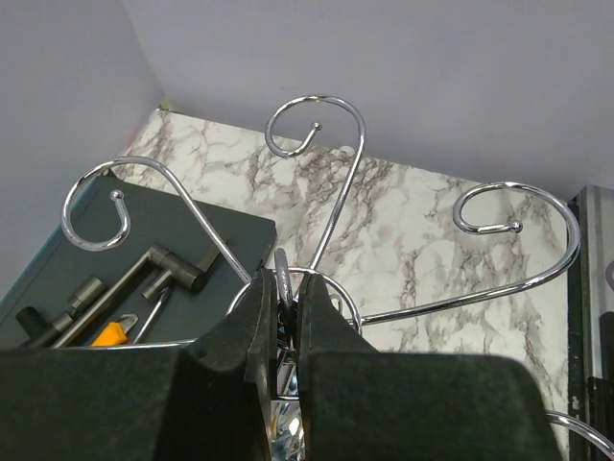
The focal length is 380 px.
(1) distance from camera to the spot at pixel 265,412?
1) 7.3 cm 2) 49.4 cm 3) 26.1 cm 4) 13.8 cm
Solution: 1
